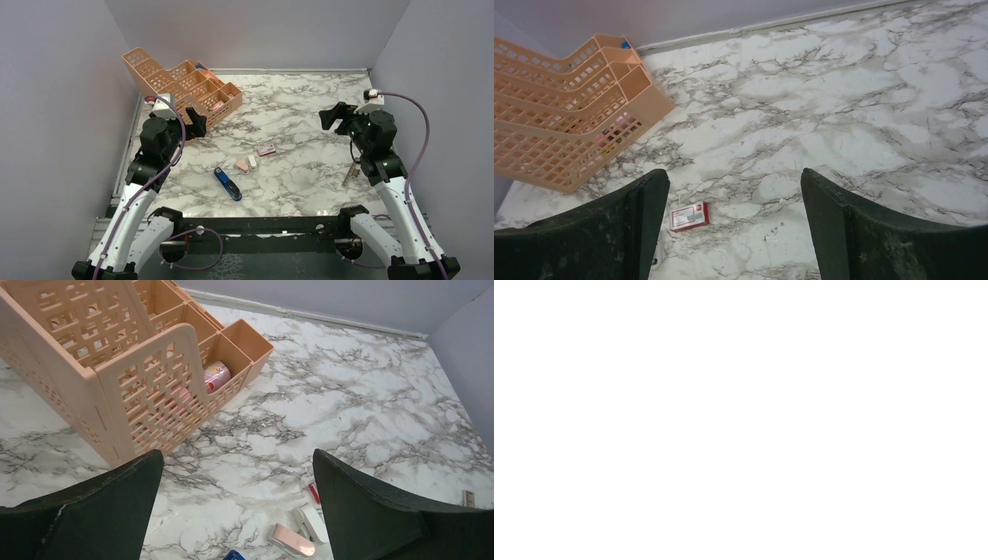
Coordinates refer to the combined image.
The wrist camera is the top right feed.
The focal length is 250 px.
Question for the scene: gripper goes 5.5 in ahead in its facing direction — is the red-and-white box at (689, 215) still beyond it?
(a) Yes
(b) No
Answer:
b
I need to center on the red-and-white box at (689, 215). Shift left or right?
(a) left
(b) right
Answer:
a
